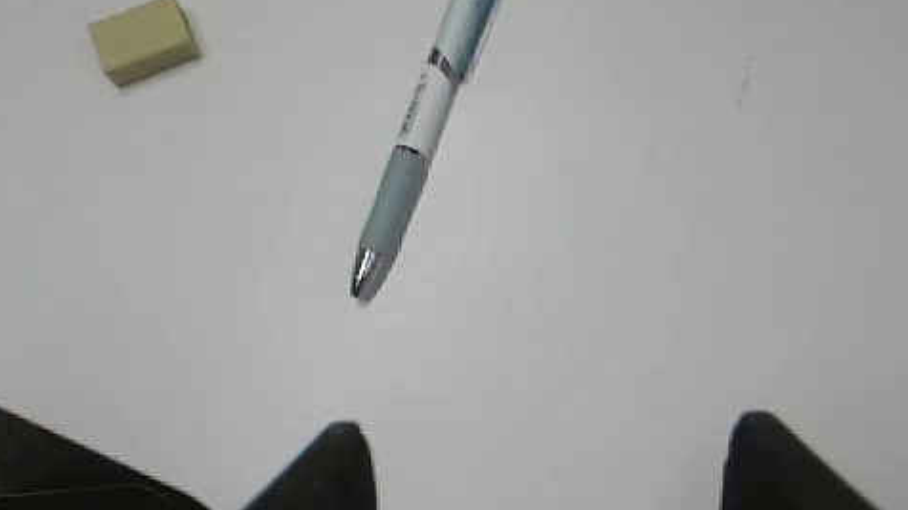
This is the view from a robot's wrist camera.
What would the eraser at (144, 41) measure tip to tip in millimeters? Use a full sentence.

The actual length of the eraser at (144, 41) is close to 34 millimetres.

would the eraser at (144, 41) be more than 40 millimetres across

No.

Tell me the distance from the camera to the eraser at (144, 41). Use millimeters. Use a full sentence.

Along the camera's viewing axis, the eraser at (144, 41) is 329 millimetres out.

